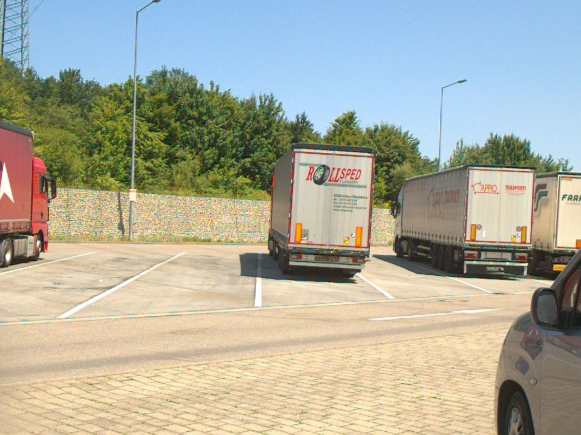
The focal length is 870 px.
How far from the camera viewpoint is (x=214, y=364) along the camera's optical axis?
351 inches

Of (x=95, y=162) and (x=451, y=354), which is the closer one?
(x=451, y=354)

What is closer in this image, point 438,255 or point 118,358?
point 118,358

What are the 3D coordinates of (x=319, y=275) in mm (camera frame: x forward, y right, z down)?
(29212, 965, 1864)

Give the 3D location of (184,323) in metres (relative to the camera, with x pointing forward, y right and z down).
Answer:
(14.89, -1.82, 1.72)

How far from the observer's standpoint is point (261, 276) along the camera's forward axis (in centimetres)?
2745

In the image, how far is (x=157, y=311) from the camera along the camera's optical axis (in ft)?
55.6

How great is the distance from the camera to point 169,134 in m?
55.6

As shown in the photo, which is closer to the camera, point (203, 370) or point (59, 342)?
point (203, 370)

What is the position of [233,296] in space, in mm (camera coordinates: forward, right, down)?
(20897, -1369, 1800)

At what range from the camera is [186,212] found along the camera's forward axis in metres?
51.7

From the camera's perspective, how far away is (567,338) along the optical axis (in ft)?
15.5

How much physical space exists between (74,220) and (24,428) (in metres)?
41.0

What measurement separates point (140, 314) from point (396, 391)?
30.1 feet

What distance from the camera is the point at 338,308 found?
1862 cm

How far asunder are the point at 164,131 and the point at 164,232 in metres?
8.19

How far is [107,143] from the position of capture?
5062 centimetres

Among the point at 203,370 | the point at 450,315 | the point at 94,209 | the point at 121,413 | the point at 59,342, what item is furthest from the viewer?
the point at 94,209

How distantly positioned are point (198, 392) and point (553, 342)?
11.9ft

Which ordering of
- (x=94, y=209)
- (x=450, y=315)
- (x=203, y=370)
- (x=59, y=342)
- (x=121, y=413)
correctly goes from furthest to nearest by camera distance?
(x=94, y=209)
(x=450, y=315)
(x=59, y=342)
(x=203, y=370)
(x=121, y=413)

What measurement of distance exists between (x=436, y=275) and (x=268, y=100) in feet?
106

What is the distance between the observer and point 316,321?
1560 cm

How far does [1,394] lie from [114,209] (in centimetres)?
4146
